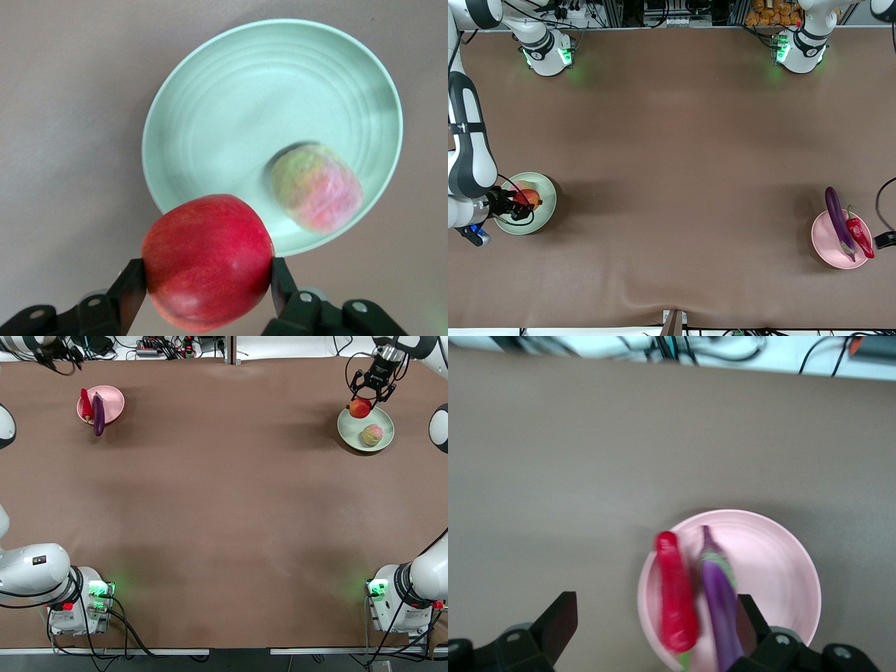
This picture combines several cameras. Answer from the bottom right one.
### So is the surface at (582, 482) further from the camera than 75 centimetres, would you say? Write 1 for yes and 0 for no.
0

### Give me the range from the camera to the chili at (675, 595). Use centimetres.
28.4 centimetres.

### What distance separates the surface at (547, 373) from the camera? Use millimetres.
355 millimetres.

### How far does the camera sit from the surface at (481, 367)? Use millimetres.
363 millimetres.

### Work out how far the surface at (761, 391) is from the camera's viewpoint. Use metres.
0.333 metres.

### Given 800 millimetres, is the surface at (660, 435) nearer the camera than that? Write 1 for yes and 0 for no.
1

